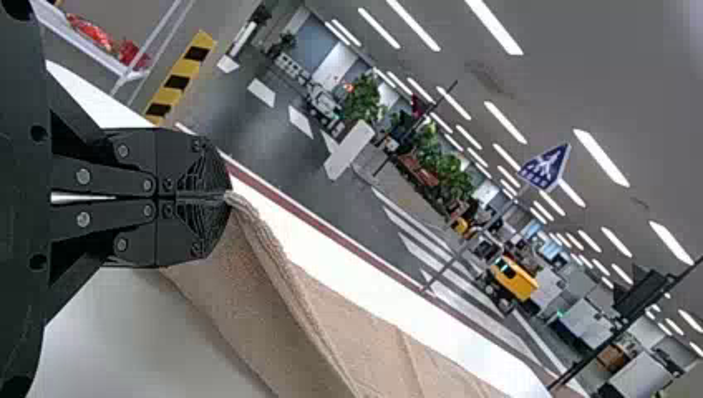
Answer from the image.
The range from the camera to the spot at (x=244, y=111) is 4.750 metres.
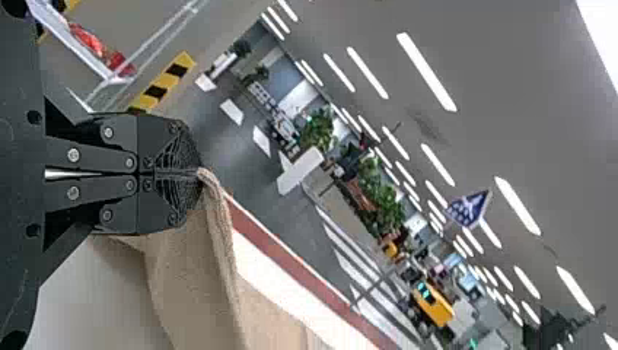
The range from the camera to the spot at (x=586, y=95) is 2.291 metres.
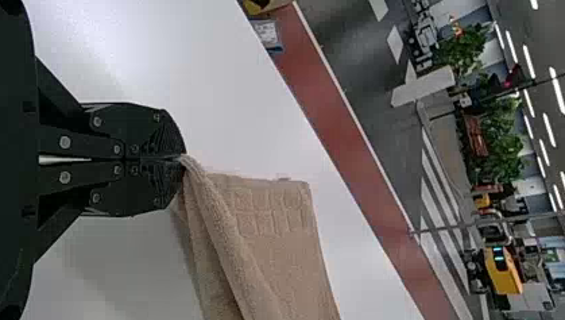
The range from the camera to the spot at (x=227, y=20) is 0.411 metres.
